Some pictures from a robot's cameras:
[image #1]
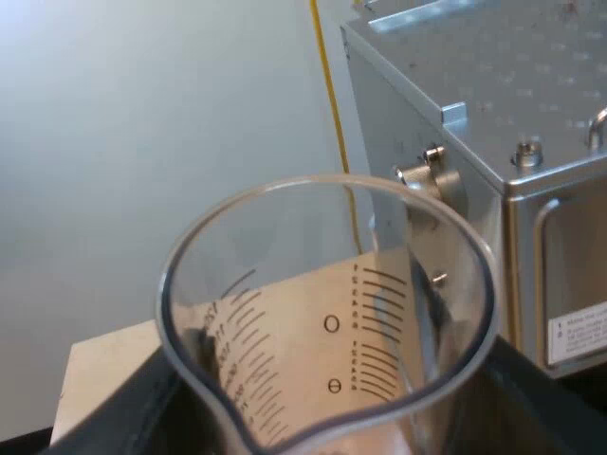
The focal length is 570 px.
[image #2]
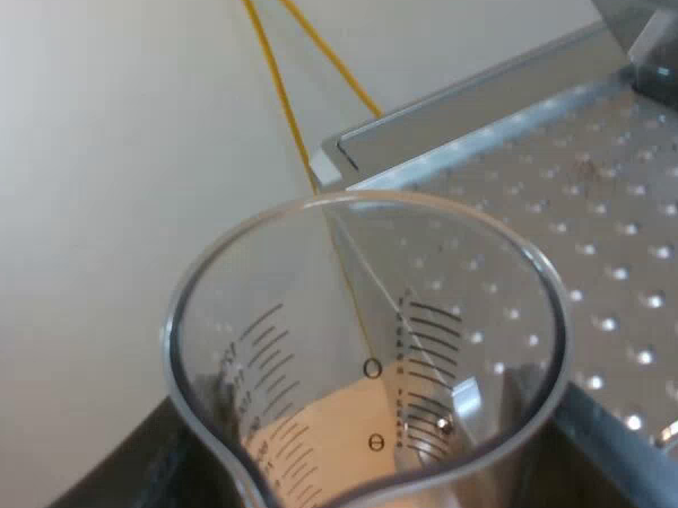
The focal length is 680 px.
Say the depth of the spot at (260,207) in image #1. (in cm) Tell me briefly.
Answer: Estimated at 10.7 centimetres.
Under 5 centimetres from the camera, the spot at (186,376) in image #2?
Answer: no
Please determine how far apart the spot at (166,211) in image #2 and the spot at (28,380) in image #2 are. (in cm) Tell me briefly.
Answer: roughly 35.2 centimetres
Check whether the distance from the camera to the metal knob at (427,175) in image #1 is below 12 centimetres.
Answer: no
